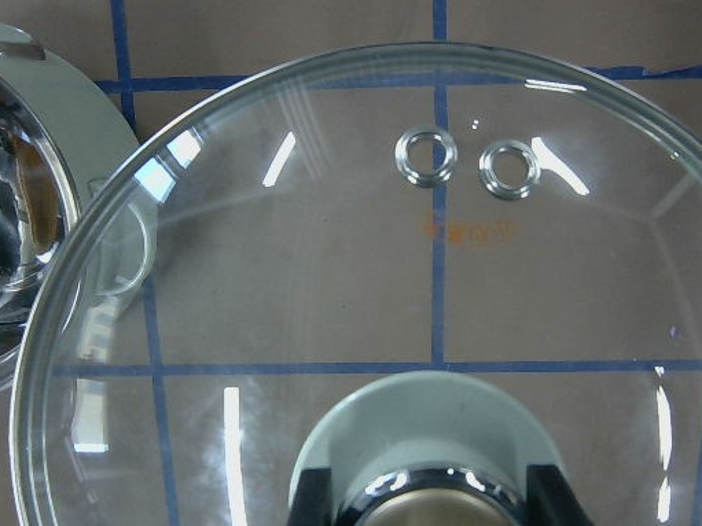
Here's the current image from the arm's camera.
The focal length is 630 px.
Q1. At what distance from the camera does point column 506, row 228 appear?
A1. about 49.8 cm

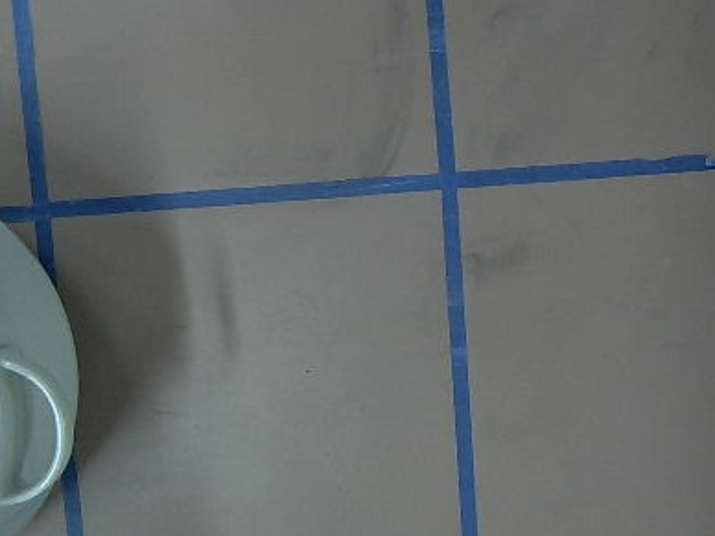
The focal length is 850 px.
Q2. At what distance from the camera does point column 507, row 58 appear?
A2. about 48.9 cm

